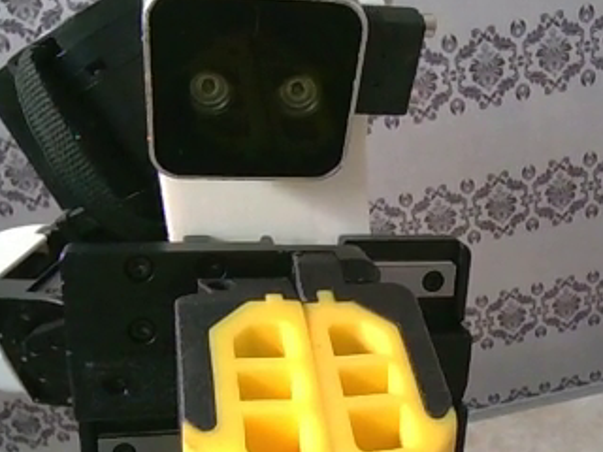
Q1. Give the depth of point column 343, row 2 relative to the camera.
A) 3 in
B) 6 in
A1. B

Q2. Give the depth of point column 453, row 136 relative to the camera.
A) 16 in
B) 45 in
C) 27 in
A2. C

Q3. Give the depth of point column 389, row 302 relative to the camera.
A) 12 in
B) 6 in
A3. B

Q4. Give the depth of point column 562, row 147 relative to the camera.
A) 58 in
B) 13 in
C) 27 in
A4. C

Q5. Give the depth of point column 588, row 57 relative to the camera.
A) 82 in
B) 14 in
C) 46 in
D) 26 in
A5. D

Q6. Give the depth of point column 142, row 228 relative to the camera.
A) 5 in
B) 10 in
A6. B

